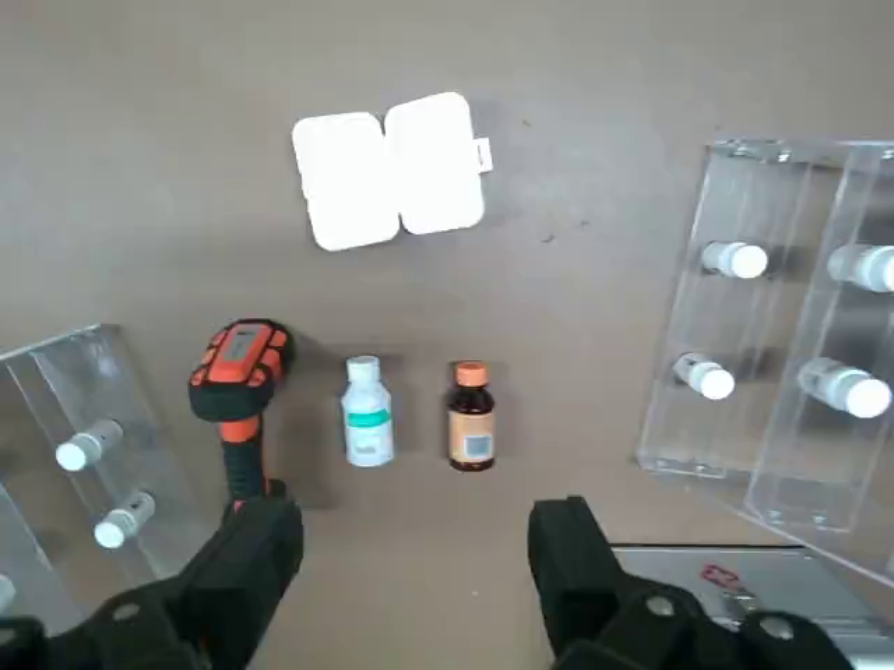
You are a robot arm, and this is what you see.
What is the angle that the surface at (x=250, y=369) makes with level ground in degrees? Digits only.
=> 74
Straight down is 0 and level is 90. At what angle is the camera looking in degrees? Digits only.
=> 14
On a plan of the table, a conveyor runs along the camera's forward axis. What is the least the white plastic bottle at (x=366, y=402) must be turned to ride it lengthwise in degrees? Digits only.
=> 7
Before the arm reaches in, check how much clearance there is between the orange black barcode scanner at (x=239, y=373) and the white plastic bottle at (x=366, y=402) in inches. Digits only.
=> 2.0
